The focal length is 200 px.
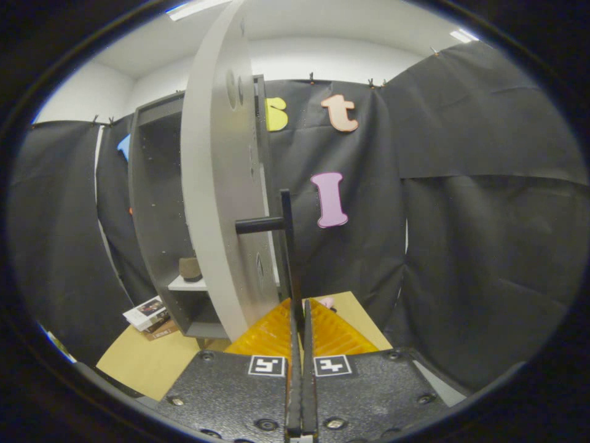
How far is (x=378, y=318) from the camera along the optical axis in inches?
42.96

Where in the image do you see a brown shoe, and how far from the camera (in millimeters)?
(190, 269), 508 millimeters

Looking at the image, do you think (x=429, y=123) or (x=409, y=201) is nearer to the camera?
(x=429, y=123)

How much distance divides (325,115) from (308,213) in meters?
0.63

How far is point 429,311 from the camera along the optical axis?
0.76 m

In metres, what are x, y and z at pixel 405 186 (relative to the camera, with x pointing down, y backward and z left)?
(-0.217, -0.936, -0.594)

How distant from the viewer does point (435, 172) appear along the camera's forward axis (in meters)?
0.69

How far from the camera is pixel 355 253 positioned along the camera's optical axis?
104.0 cm

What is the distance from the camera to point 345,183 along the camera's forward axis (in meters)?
0.98

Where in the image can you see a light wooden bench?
[150,363]

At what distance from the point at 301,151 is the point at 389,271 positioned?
0.92 m

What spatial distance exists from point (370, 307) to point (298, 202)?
0.87m

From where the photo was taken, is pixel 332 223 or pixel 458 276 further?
pixel 332 223

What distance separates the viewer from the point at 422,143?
0.71 m

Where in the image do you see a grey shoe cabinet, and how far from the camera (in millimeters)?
(156,215), 494 millimeters

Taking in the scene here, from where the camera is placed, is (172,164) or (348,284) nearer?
(172,164)

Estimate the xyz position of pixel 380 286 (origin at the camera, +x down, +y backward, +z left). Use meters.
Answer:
(0.447, -1.055, -0.516)

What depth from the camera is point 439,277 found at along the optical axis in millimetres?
724

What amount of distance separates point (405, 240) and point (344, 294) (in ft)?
1.62

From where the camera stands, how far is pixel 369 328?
62.5 centimetres
